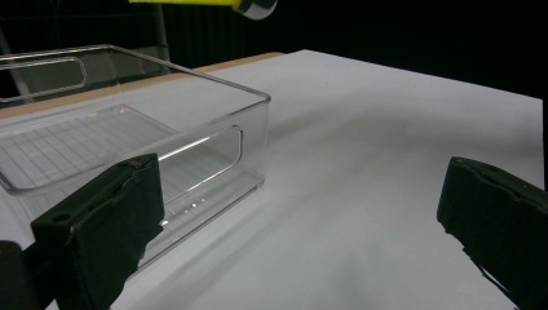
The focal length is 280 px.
The range from the camera to the point at column 145, row 21 is 52.0 inches.
The point at column 190, row 208 sits 7.2 inches from the camera.
Looking through the camera, the point at column 297, row 258 is about 7.1 inches away.
The distance from the camera to the point at column 151, row 119 exceeds that to the point at column 215, row 91 by 3.5 inches.
The camera sees the point at column 403, row 256 at a depth of 7.4 inches.
The camera depth at the point at column 242, row 279 is 6.5 inches.
